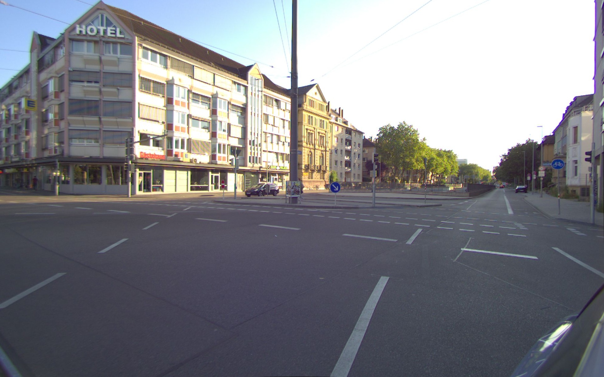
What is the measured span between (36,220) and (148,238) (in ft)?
20.0

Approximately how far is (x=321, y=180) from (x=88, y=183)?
43190 millimetres

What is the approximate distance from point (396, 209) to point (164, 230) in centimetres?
1252

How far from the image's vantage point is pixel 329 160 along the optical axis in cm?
7078

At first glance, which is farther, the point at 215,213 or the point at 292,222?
the point at 215,213

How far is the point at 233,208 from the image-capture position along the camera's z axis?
1557cm

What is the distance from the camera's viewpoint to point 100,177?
3353 centimetres

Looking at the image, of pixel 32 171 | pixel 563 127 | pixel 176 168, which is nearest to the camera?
pixel 176 168

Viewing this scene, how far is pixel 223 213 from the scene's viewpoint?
13.3 metres

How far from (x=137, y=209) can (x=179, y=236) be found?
8218mm

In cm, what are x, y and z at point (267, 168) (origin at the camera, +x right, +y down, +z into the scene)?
(-489, -253, 5092)

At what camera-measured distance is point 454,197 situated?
30.8 m

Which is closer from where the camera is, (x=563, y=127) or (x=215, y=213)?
(x=215, y=213)

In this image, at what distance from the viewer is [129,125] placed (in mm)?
33418

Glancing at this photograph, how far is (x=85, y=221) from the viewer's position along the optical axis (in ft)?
34.7

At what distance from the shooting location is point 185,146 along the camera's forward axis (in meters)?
38.8

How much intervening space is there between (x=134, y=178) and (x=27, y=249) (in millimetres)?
30355

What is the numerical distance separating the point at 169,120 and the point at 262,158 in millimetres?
16793

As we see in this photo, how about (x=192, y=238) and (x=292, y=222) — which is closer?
(x=192, y=238)

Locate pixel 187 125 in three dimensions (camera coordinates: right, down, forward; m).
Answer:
(-13.94, -7.23, 39.61)

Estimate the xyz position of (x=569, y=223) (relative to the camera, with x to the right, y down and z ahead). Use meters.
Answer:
(11.46, 1.56, 13.20)

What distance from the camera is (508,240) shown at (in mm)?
8447

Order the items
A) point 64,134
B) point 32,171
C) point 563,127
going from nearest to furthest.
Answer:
point 64,134 → point 32,171 → point 563,127
